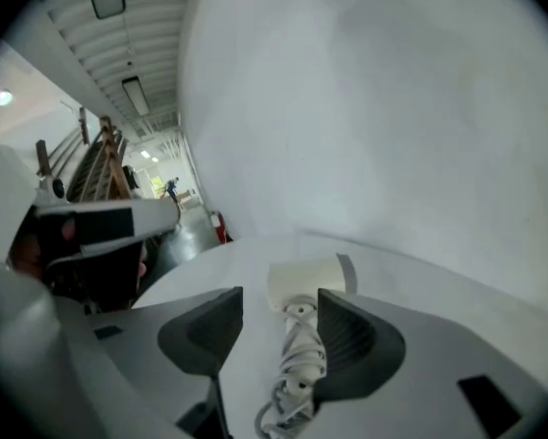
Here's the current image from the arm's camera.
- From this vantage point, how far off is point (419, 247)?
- approximately 18.5 cm
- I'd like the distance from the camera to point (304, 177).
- approximately 36.6 cm
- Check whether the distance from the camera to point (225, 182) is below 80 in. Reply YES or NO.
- YES
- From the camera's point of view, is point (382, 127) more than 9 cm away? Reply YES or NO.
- YES
